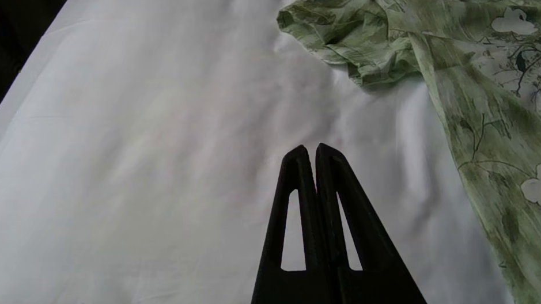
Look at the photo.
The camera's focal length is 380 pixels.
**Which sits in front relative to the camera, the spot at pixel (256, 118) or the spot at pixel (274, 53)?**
the spot at pixel (256, 118)

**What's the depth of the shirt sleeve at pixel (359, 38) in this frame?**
about 457 mm

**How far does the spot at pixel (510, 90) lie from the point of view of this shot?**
about 382 mm

